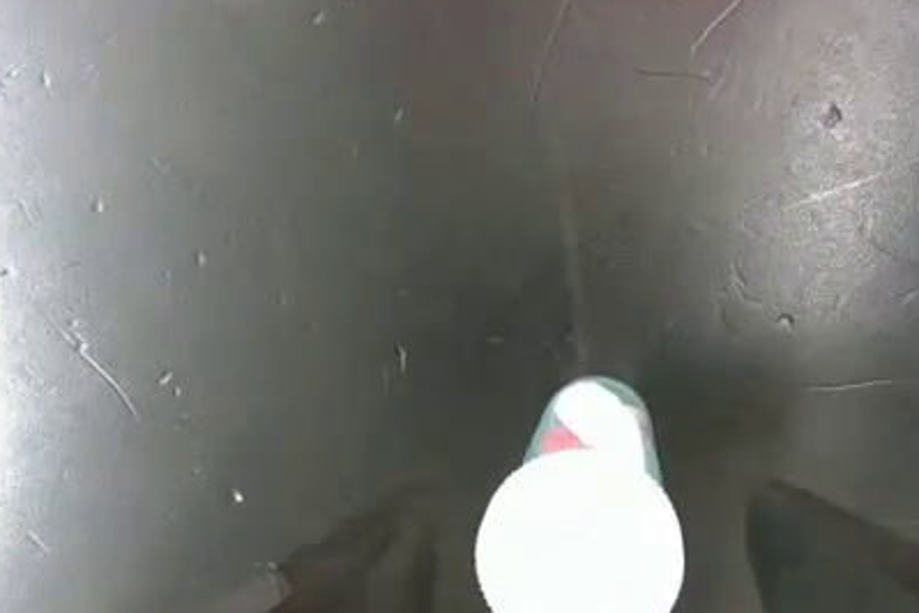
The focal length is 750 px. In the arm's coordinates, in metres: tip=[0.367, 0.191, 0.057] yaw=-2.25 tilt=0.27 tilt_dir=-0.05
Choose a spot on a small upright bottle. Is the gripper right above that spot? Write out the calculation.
Small upright bottle: pixel (579, 558)
Going straight down, the gripper lands at: (598, 505)
Offset right in the picture ~ -0.001 m
Offset up in the picture ~ -0.005 m
Picture right, in the arm's axes = (cos(yaw), sin(yaw)) = (cos(-2.25), sin(-2.25)) = (-0.628, -0.778)
Picture up, in the arm's axes = (-sin(yaw), cos(yaw)) = (0.778, -0.628)
Move = offset right * picture right + offset up * picture up = -0.001 * (-0.628, -0.778) + (-0.005) * (0.778, -0.628) = (-0.003, 0.004) m
New position = tip + move = (0.367, 0.191) + (-0.003, 0.004) = (0.364, 0.195) m
Distance to move = sqrt((-0.003)**2 + 0.004**2) = 0.005 m
Lined up (within 0.02 m)? 0.005 < 0.02, so yes
